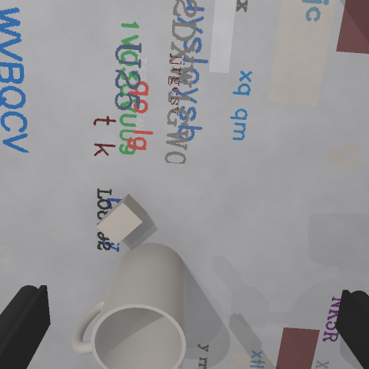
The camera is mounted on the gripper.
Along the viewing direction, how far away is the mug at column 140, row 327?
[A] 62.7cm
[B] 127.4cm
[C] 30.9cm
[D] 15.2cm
[C] 30.9cm
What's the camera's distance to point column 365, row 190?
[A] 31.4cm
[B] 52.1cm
[A] 31.4cm
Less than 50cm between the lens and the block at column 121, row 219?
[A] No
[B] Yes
[B] Yes
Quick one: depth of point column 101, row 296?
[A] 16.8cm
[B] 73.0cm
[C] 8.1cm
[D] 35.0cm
[D] 35.0cm
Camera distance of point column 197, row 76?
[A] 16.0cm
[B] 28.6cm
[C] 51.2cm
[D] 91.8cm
[B] 28.6cm
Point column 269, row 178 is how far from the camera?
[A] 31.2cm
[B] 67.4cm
[A] 31.2cm
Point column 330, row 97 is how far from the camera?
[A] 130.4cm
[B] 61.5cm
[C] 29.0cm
[C] 29.0cm
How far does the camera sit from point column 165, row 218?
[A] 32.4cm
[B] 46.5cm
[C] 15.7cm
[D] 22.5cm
[A] 32.4cm
